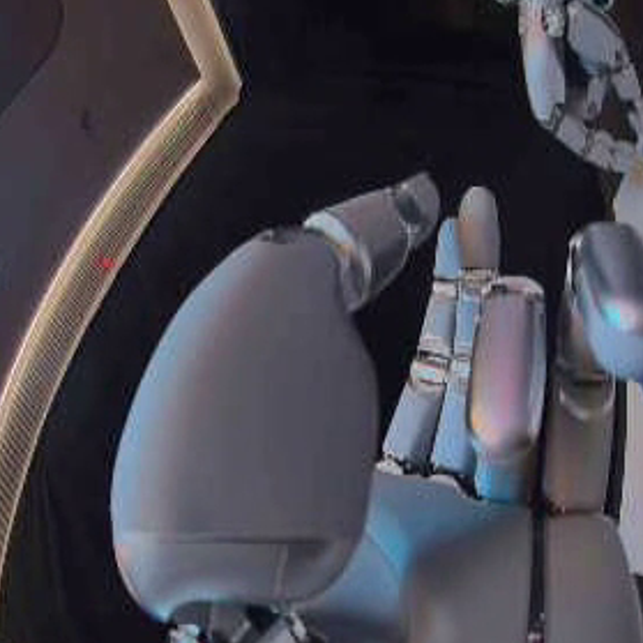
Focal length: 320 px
Depth reading at pixel (201,88)?
(A) 0.53 m
(B) 1.81 m
(C) 0.98 m
(D) 0.29 m
(B) 1.81 m
Is it the case that pixel (213,203) is closer to the camera than pixel (349,109)?
(A) No
(B) Yes
(A) No
Pixel (114,47): less than 0.79 m from camera?
(A) No
(B) Yes
(A) No
How far away does pixel (280,157) sit from the point where this was shot?
(A) 6.46 m
(B) 1.34 m
(C) 2.94 m
(D) 14.19 m
(B) 1.34 m
Straight-line distance, pixel (349,109) to pixel (203,97)?
(A) 2.42 m
(B) 0.58 m
(C) 0.28 m
(D) 1.18 m
(D) 1.18 m
Compute the norm of the vector from pixel (213,203) to pixel (201,88).
(A) 0.91 m
(B) 0.43 m
(A) 0.91 m
how far away is pixel (203,97) from the camera in this shot
(A) 1.03 m
(B) 1.82 m
(B) 1.82 m
